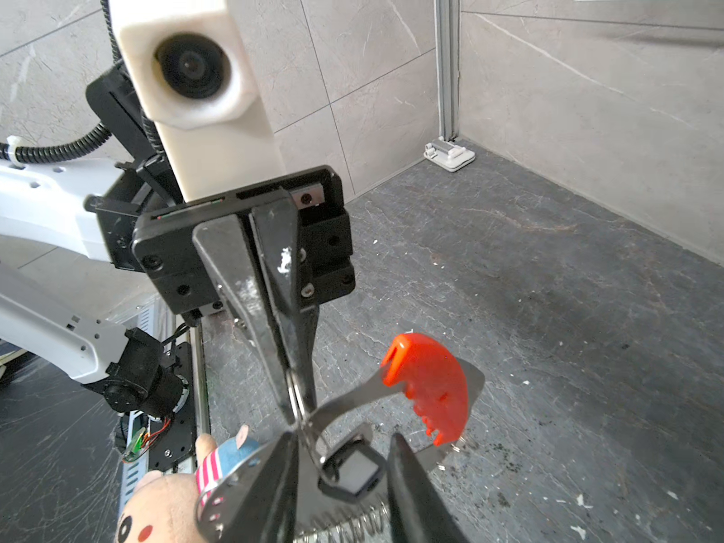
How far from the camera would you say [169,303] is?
0.145 meters

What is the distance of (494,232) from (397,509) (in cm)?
54.1

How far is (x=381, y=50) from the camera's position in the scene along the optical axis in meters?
0.639

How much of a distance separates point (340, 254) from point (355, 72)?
598 mm

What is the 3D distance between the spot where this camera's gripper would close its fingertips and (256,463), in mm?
34

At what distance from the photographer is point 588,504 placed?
308 mm

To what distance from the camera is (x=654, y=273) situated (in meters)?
0.437

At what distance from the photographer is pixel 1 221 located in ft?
0.679

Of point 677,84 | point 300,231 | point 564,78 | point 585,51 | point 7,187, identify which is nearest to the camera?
point 300,231

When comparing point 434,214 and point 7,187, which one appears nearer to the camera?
point 7,187

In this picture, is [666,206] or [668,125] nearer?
[668,125]

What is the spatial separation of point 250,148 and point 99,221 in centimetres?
15.8

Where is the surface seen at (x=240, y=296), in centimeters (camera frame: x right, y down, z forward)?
(-4.6, 0.9, 11.2)

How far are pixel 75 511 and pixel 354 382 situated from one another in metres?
0.436

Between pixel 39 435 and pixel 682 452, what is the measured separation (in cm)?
91.0

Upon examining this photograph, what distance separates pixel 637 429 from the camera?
337mm

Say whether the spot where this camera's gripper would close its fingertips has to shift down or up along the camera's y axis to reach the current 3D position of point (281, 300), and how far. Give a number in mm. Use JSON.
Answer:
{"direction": "up", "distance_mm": 40}

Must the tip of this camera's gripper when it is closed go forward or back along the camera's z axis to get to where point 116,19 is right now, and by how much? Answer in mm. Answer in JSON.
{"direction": "back", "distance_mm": 18}

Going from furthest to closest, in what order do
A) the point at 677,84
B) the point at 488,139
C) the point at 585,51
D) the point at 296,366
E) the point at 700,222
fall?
the point at 488,139 > the point at 585,51 > the point at 700,222 > the point at 677,84 > the point at 296,366

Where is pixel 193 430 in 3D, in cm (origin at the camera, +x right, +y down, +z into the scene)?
(-25.4, 22.3, 43.9)

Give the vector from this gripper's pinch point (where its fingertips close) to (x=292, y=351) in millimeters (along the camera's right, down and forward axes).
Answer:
(-17, -24, 11)

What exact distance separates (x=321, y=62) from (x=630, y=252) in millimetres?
604

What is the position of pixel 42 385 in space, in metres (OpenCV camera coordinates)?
(-0.652, 0.218, 0.574)

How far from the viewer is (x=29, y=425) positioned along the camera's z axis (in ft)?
1.701

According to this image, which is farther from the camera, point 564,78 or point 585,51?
point 564,78

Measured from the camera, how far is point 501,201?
59.1 centimetres

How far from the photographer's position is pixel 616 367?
37.6cm
